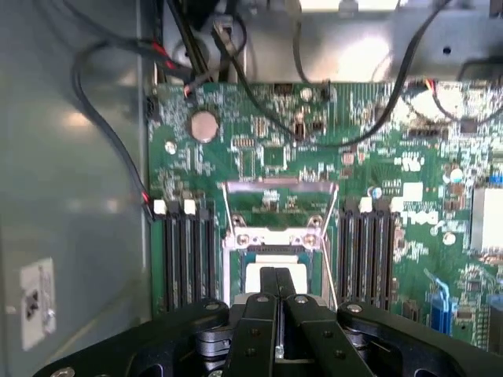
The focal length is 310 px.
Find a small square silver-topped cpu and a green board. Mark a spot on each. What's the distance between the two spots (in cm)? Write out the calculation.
Small square silver-topped cpu: at (488, 199), depth ≈ 20.2 cm
Green board: at (405, 164), depth ≈ 21.4 cm
Difference across the image ≈ 5.5 cm
Depth difference = 21.4 - 20.2 = 1.2 cm
Total distance = √(difference across the image² + depth difference²) = √(5.5² + 1.2²) = 5.6 cm
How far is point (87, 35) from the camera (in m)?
0.15
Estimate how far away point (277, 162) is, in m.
0.22
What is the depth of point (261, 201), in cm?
22.1
